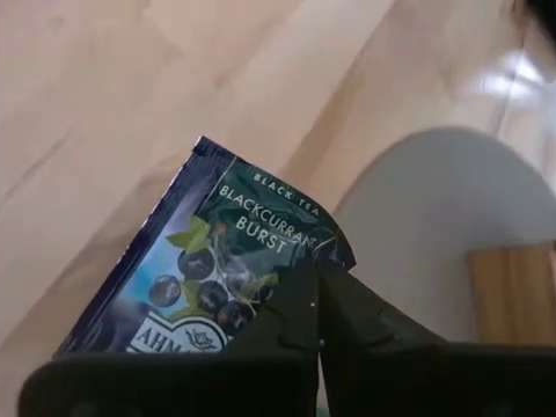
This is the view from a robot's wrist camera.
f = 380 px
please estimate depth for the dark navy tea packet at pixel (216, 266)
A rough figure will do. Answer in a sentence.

The dark navy tea packet at pixel (216, 266) sits 11 cm from the camera.

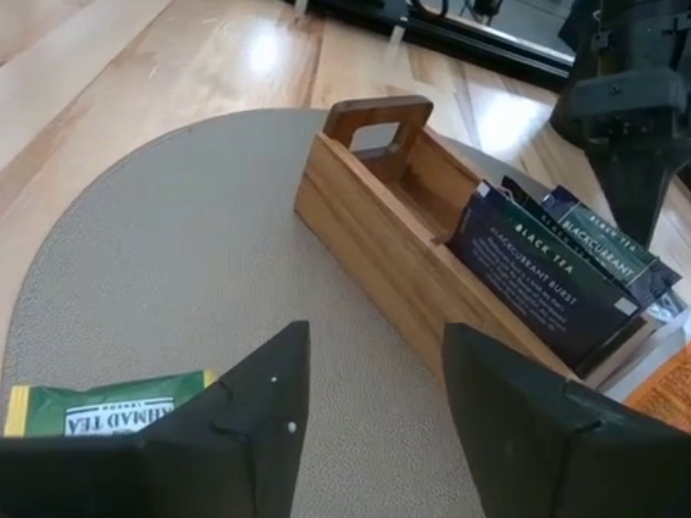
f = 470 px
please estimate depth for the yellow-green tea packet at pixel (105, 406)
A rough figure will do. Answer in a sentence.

The yellow-green tea packet at pixel (105, 406) sits 15 cm from the camera.

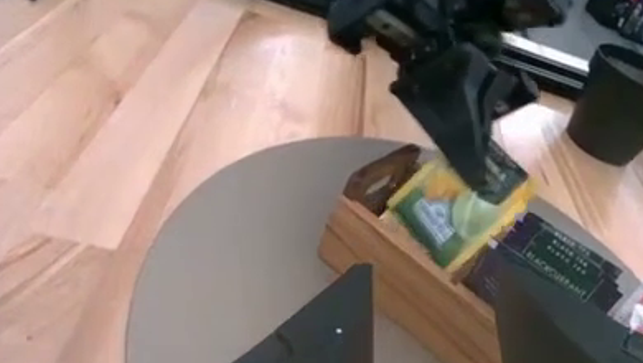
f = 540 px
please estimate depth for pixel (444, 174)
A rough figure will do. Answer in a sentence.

Pixel (444, 174) sits 33 cm from the camera.

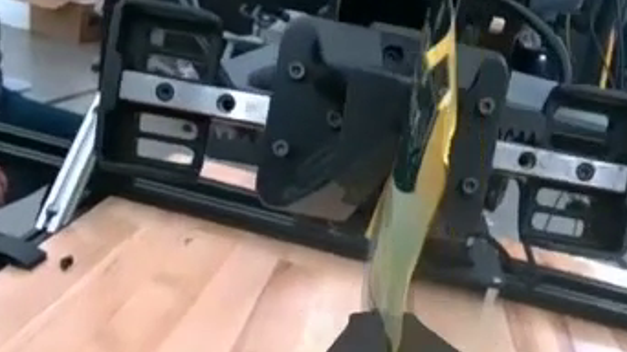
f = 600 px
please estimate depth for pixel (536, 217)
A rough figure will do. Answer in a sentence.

Pixel (536, 217) sits 21 cm from the camera.

